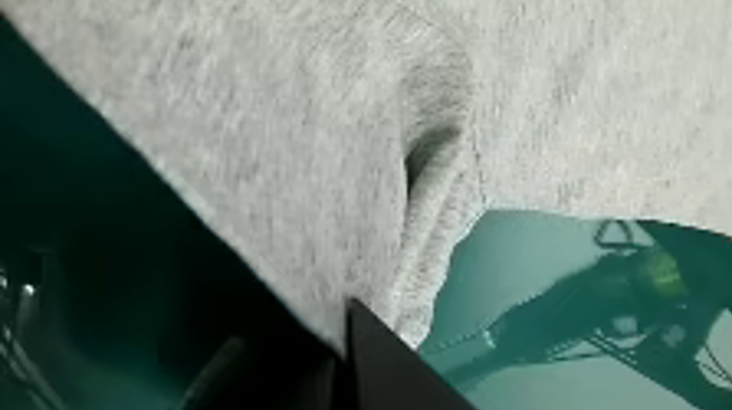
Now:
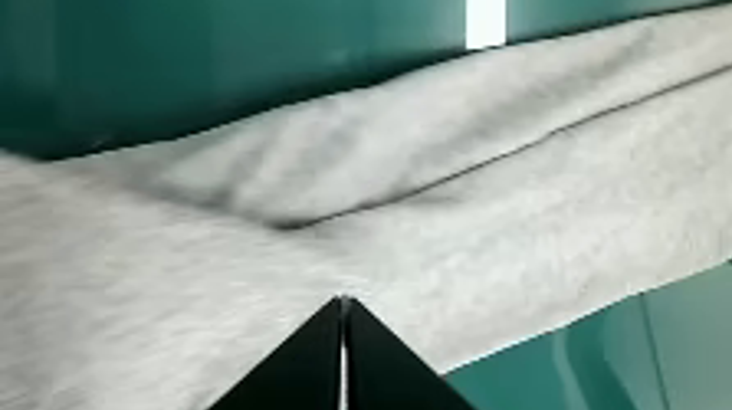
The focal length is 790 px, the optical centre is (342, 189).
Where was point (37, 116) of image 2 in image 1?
out of view
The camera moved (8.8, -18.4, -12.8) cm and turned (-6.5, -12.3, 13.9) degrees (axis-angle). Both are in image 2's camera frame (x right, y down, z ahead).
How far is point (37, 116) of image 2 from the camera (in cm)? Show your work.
In image 1: out of view, so can't triangulate
Depth ≈ 26.2 cm
